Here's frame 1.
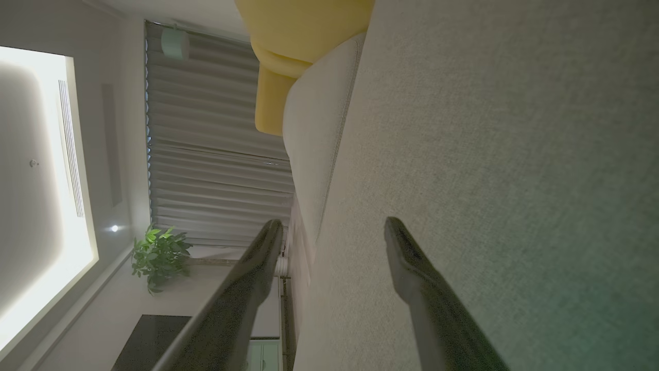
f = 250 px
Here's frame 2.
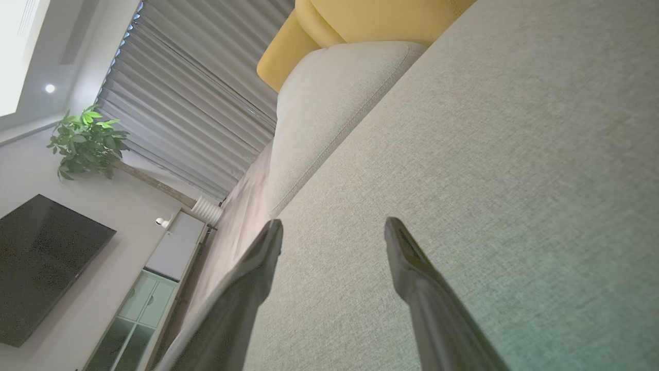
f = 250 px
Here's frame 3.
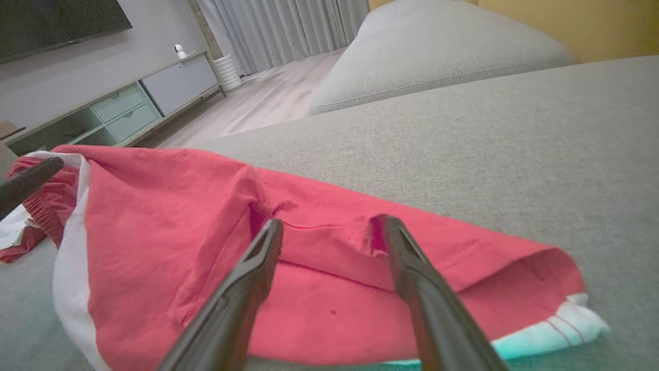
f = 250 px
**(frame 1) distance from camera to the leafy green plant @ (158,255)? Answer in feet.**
10.2

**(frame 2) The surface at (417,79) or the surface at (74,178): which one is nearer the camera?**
surface at (417,79)

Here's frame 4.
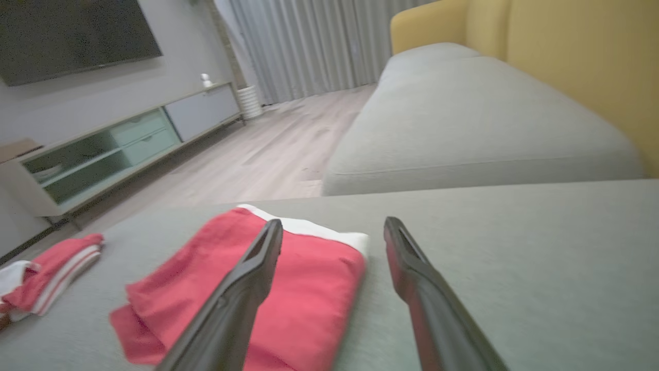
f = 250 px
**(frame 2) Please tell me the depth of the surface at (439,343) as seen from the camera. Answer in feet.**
0.2

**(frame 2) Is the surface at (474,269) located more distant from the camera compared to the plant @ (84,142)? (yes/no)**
no

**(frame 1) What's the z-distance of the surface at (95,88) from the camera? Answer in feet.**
8.6

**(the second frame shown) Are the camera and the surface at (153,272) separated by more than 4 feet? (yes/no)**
yes

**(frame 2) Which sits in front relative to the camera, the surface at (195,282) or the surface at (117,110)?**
surface at (195,282)

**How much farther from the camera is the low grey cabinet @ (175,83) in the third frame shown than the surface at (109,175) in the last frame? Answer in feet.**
1.7

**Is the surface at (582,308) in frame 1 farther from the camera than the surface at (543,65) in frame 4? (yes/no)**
no

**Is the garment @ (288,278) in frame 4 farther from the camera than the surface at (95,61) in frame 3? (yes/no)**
no

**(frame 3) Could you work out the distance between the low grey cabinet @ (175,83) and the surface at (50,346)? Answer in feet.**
8.8

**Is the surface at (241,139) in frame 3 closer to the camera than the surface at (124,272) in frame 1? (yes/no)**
yes

